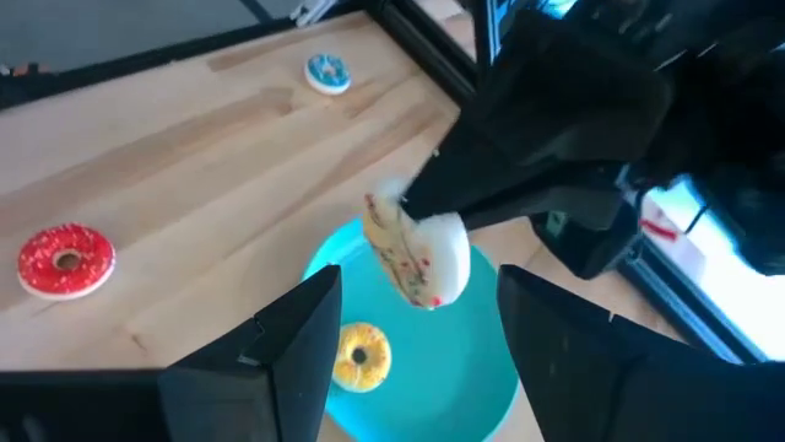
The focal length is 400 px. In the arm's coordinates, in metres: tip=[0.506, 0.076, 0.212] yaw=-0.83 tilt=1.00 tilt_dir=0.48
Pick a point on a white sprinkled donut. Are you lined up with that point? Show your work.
White sprinkled donut: pixel (418, 253)
Going straight down, the gripper lands at: (291, 407)
Error right in the picture ~ 0.003 m
Error up in the picture ~ 0.019 m
Picture right, in the arm's axes = (cos(yaw), sin(yaw)) = (cos(-0.83), sin(-0.83)) = (0.675, -0.738)
Picture up, in the arm's axes = (-sin(yaw), cos(yaw)) = (0.738, 0.675)
Move = error right * picture right + error up * picture up = 0.003 * (0.675, -0.738) + 0.019 * (0.738, 0.675) = (0.016, 0.011) m
Goal = tip + move = (0.506, 0.076) + (0.016, 0.011) = (0.522, 0.087) m
Length of the move = sqrt(0.016**2 + 0.011**2) = 0.019 m
Lined up (within 0.02 m)? 0.019 < 0.02, so yes
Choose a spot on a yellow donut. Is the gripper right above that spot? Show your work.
Yellow donut: pixel (359, 354)
Going straight down, the gripper lands at: (291, 407)
Error right in the picture ~ 0.044 m
Error up in the picture ~ 0.037 m
Picture right, in the arm's axes = (cos(yaw), sin(yaw)) = (cos(-0.83), sin(-0.83)) = (0.675, -0.738)
Picture up, in the arm's axes = (-sin(yaw), cos(yaw)) = (0.738, 0.675)
Move = error right * picture right + error up * picture up = 0.044 * (0.675, -0.738) + 0.037 * (0.738, 0.675) = (0.057, -0.007) m
Goal = tip + move = (0.506, 0.076) + (0.057, -0.007) = (0.563, 0.069) m
Length of the move = sqrt(0.057**2 + (-0.007)**2) = 0.057 m
Lined up (within 0.02 m)? 0.057 >= 0.02, so no
